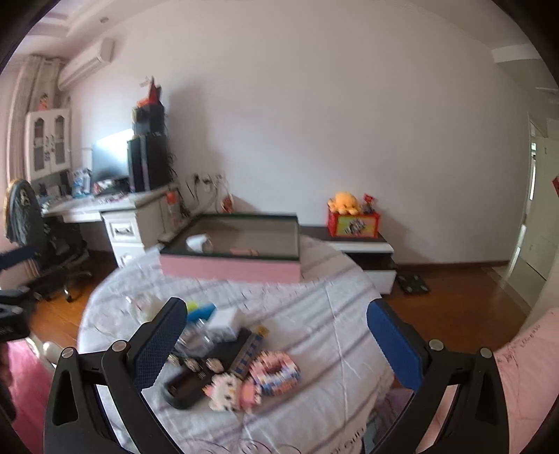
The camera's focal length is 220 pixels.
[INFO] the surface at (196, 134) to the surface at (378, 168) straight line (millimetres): 1305
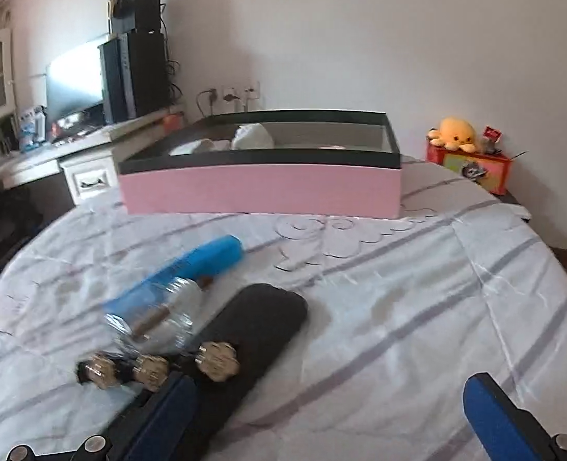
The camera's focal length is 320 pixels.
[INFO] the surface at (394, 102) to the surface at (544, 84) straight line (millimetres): 726
